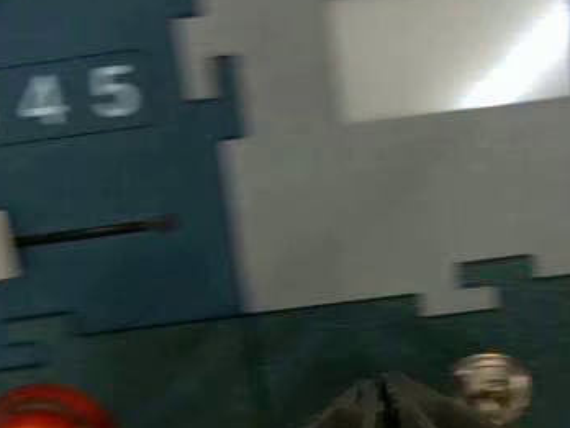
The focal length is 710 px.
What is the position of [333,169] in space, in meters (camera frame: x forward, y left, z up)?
(0.151, -0.010, 0.009)

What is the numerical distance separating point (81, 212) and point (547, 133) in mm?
100

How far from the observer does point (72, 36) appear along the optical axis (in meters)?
0.151

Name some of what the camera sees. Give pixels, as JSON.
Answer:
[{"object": "grey display window", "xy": [456, 41]}]

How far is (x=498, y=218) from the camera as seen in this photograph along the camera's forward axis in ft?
0.490

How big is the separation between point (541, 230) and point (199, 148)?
0.075 meters

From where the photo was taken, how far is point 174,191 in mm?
153

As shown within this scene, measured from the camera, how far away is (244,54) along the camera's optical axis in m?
0.150

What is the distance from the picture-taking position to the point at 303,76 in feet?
0.490

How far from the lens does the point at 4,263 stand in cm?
15.1

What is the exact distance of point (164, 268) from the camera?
15.5cm

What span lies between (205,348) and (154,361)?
12 mm

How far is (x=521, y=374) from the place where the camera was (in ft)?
0.498

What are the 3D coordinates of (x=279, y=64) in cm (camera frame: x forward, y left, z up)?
(14.9, 0.1, 3.0)

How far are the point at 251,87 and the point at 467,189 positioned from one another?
5.0 centimetres
